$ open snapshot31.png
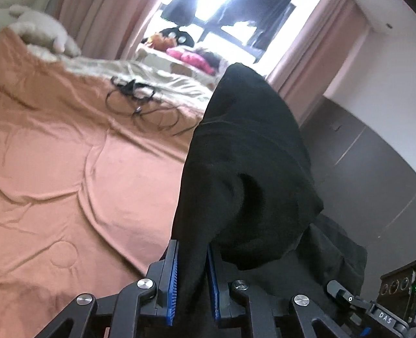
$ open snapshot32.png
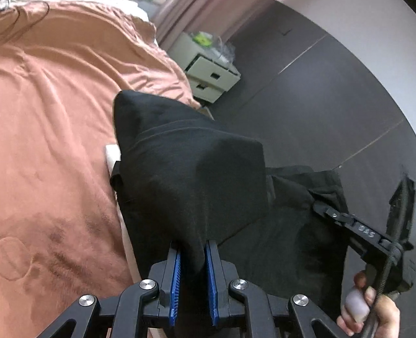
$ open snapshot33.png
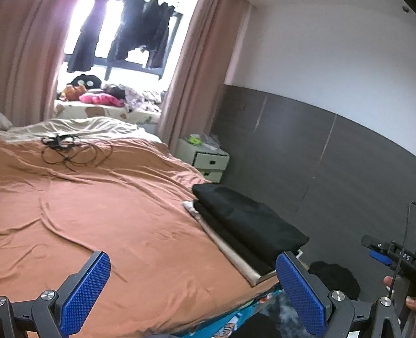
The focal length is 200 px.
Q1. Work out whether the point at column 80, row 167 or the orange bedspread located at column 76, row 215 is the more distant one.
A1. The point at column 80, row 167

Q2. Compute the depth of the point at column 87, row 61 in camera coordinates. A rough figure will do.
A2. Approximately 62 in

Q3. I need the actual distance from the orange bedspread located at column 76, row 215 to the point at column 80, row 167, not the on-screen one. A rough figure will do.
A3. Approximately 15 in

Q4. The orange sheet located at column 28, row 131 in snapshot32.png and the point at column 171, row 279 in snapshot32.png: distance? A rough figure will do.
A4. Approximately 12 in

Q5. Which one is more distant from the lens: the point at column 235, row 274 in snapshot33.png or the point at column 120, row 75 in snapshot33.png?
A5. The point at column 120, row 75 in snapshot33.png

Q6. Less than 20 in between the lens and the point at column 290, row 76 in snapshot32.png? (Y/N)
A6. N

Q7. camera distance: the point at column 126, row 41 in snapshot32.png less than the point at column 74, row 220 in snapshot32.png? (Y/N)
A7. N

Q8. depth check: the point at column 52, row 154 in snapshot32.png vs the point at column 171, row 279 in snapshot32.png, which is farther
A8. The point at column 52, row 154 in snapshot32.png

